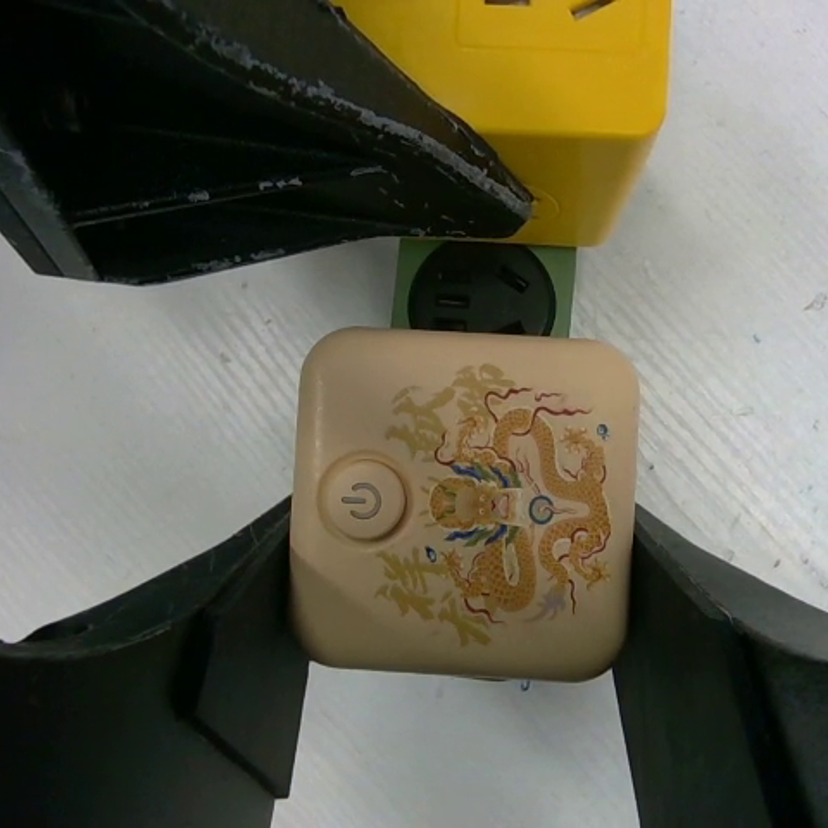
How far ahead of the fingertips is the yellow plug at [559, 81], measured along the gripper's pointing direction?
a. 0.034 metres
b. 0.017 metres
a

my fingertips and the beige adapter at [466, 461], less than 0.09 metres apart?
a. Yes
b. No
a

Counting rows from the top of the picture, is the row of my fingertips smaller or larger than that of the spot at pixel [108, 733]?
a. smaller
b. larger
a

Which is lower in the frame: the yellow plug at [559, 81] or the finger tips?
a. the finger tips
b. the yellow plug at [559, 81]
a

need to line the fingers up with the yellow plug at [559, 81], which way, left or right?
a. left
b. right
b

